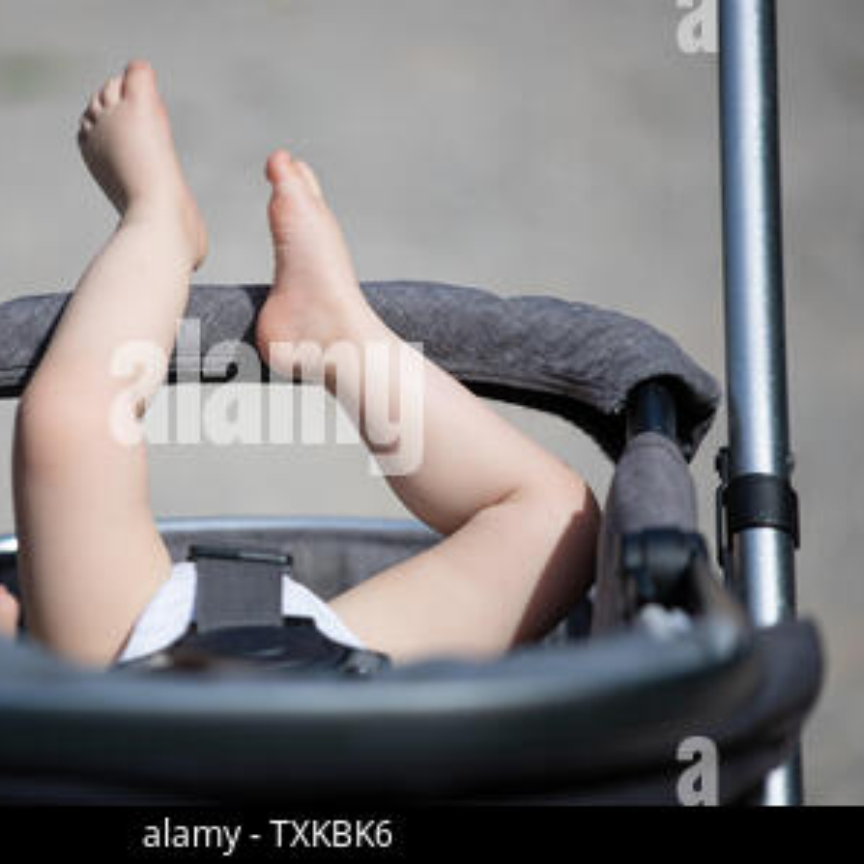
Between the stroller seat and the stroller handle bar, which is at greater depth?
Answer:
The stroller handle bar.
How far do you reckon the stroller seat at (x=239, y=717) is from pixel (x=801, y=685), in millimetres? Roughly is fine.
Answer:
Approximately 231 mm.
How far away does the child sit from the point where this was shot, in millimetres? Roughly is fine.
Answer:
Approximately 1148 mm.
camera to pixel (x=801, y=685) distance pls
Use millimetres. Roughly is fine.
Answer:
Approximately 954 mm.
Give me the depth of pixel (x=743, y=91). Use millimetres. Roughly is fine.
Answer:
Approximately 1275 mm.
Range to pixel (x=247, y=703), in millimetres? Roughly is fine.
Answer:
Approximately 849 mm.
